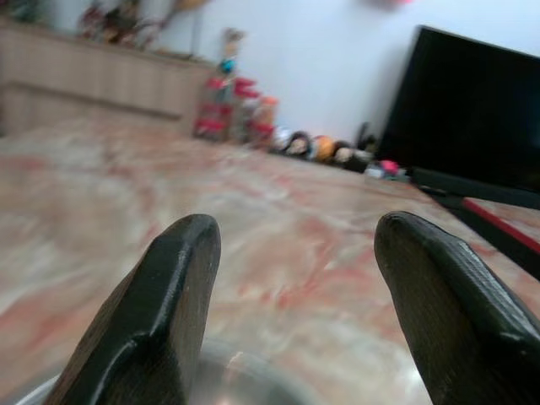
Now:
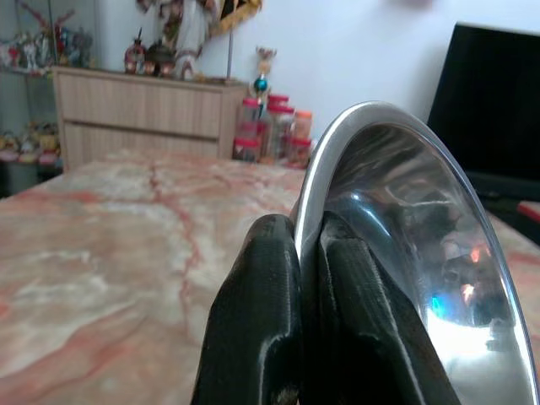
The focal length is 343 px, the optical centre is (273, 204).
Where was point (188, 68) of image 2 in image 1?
[151, 40]
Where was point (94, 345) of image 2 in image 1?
[40, 314]
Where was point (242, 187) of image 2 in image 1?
[206, 165]
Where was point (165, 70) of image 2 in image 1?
[126, 39]
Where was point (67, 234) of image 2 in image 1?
[10, 200]
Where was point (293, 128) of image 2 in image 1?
[258, 113]
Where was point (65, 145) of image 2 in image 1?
[8, 107]
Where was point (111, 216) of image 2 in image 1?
[62, 184]
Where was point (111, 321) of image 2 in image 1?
[60, 290]
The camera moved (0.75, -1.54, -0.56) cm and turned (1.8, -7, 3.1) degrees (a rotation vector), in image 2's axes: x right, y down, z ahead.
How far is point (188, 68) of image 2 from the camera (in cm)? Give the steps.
In image 1: (151, 40)
Lens distortion: small
With the camera's turn undone = (151, 40) rotated by (-1.8, 7, -3.1) degrees = (190, 64)
Disparity in y = 64 - 68 = -4 px, too small to triangulate
Depth by eye ≈ 133.3 cm
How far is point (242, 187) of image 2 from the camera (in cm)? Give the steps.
In image 1: (206, 165)
Lens distortion: small
With the camera's turn undone = (206, 165) rotated by (-1.8, 7, -3.1) degrees = (247, 179)
Disparity in y = 179 - 187 = -8 px, too small to triangulate
Depth by eye ≈ 70.2 cm
